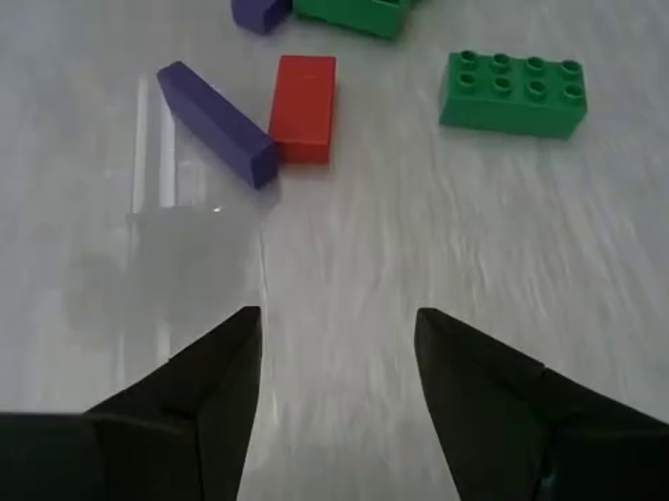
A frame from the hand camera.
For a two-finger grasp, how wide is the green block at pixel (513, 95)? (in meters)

0.037 meters

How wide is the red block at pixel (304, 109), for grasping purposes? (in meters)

0.030 meters

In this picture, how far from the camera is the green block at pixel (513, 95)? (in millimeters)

215 millimeters

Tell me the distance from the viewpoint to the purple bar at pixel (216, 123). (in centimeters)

21.3 centimeters

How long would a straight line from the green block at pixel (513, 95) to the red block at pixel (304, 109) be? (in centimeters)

10.0 centimeters

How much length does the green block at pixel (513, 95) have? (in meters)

0.064 meters

